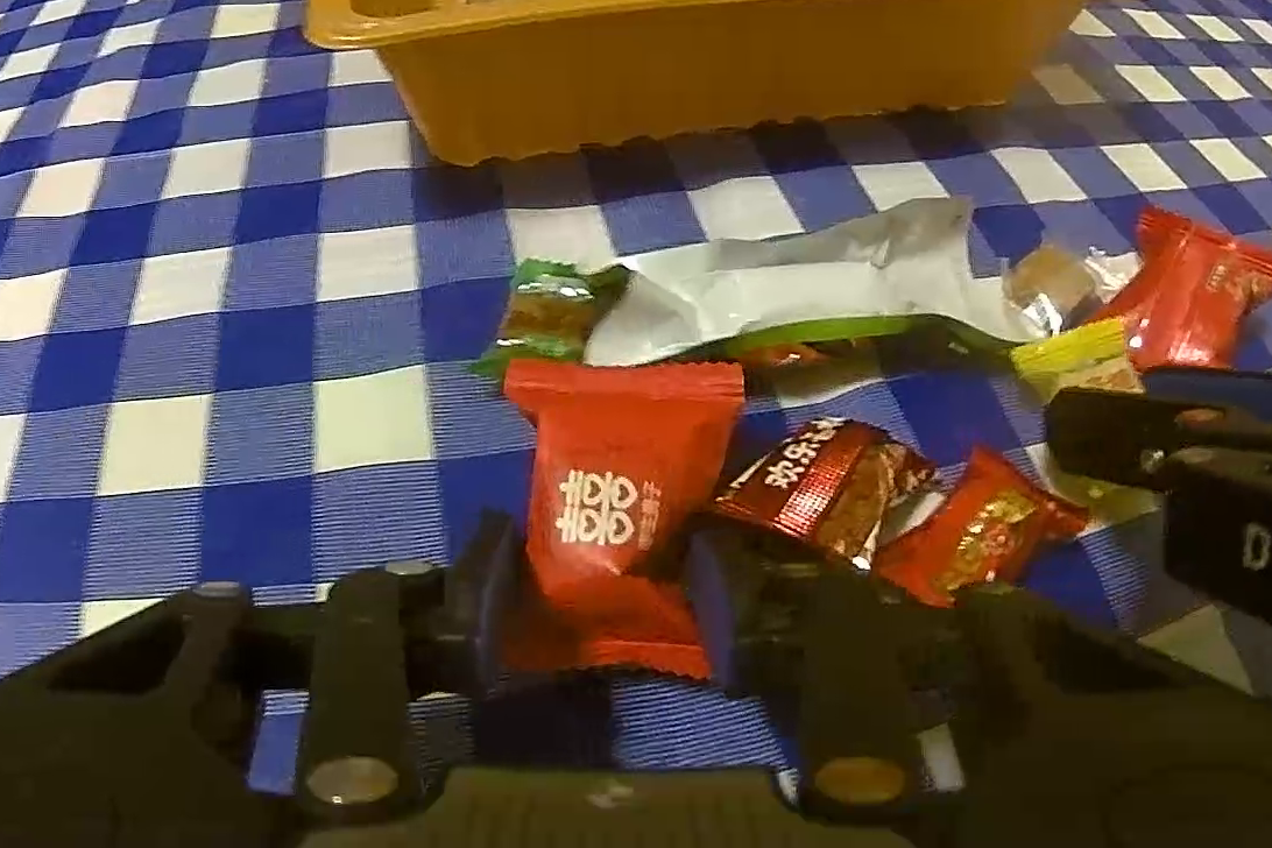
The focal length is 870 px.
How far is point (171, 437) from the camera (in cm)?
19.1
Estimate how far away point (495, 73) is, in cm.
23.5
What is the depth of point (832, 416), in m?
0.202
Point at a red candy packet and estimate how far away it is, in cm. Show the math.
Position in the image: (633, 443)
Opposite edges: (615, 664), (624, 368)
Size in the image = √((624 - 615)² + (664 - 368)²) = 296 px
True size ≈ 5.5 cm
Distance from the camera = focal length × true size / size in the image = 870 × 5.5 / 296 = 16.2 cm
